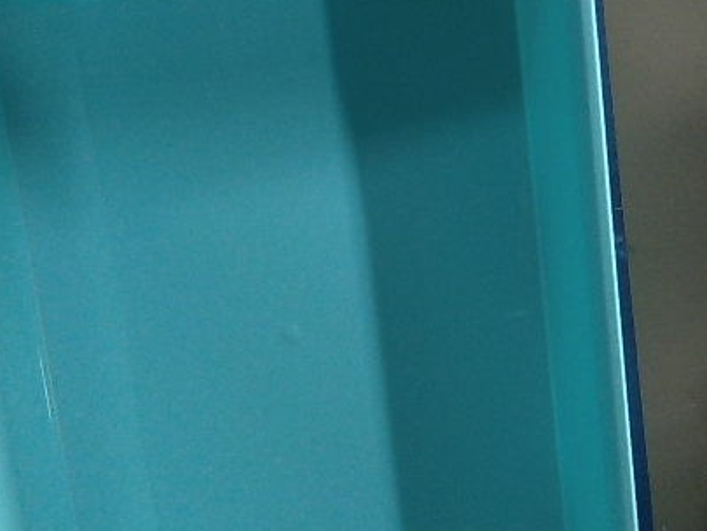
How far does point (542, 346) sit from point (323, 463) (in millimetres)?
109

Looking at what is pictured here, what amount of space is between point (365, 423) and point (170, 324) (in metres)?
0.10

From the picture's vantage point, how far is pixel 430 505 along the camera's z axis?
367 millimetres

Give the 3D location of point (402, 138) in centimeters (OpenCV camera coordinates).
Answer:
(2.0, -5.3, 33.8)

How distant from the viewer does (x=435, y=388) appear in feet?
1.17

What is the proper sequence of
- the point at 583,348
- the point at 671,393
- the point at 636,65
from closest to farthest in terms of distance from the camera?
the point at 583,348 < the point at 636,65 < the point at 671,393

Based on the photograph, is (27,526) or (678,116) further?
(27,526)

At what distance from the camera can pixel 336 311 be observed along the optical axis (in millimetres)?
354

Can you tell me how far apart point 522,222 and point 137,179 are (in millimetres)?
165

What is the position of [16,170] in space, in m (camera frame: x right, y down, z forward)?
(-0.143, -0.041, 0.354)

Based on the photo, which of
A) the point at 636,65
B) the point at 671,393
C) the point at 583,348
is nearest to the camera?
the point at 583,348

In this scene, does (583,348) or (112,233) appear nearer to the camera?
(583,348)

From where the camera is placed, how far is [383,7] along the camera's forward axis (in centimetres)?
32.9

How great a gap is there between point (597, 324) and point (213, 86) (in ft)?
0.61

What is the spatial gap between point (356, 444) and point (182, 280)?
0.344 ft

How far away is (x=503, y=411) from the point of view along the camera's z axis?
356 millimetres

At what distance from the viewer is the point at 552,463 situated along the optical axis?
1.176 ft

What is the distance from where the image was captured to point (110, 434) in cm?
37.3

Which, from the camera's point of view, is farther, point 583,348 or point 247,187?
point 247,187

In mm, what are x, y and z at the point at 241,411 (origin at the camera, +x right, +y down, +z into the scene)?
(-49, 64, 366)

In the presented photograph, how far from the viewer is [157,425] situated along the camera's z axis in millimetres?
370

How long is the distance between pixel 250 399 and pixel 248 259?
0.204ft

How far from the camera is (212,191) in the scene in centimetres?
34.9
